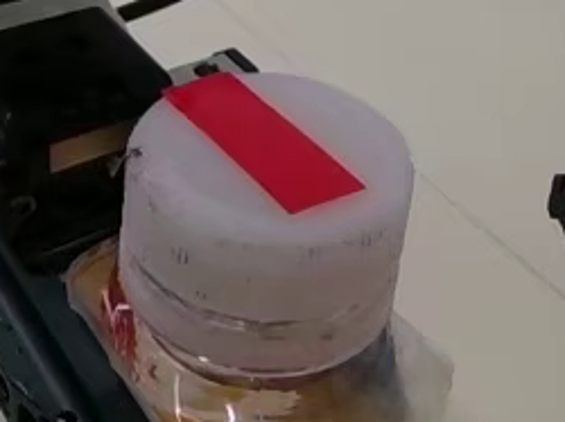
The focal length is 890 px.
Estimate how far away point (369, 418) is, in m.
0.12
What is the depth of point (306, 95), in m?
0.12
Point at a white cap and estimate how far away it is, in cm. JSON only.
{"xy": [256, 287], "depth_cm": 10.1}
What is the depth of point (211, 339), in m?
0.11
